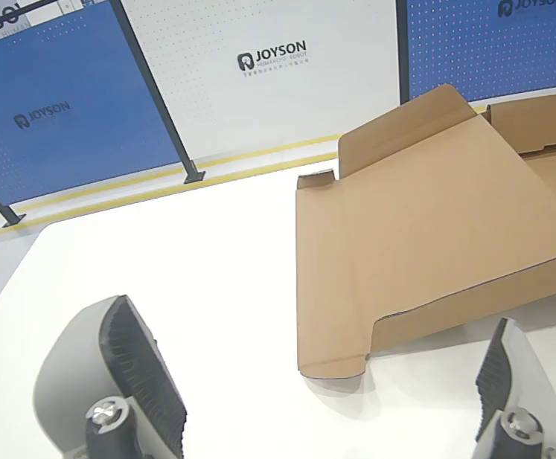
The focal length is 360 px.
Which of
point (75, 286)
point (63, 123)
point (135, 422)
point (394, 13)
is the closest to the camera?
point (135, 422)

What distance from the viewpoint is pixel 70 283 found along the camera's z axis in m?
0.522

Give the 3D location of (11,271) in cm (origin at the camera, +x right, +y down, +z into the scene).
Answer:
(-170.0, 26.4, 238.2)

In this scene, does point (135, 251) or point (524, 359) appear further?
point (135, 251)

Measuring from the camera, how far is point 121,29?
7.285 ft

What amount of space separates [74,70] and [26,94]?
36.4cm

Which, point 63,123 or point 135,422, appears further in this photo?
point 63,123

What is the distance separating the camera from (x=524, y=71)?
7.336 feet

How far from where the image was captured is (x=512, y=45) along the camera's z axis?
2154 millimetres

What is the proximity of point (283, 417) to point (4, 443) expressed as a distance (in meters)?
0.287

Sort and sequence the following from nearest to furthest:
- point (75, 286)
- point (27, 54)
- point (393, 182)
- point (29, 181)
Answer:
1. point (393, 182)
2. point (75, 286)
3. point (27, 54)
4. point (29, 181)

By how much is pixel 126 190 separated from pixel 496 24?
8.612 feet

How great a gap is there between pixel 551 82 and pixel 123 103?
2714 mm

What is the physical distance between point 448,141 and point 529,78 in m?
2.413

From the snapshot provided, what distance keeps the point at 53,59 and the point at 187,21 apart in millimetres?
813

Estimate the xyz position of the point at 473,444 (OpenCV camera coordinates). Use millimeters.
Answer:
(141, 153, 219)

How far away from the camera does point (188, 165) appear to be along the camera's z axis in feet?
8.763

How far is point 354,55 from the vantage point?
88.64 inches

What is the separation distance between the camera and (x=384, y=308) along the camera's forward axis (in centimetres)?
32.2

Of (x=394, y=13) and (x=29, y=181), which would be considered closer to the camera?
(x=394, y=13)

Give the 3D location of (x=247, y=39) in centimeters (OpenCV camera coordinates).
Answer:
(-16.4, -105.6, 223.1)

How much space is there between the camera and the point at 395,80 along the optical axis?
2320 millimetres

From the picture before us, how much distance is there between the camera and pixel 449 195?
38.8 cm
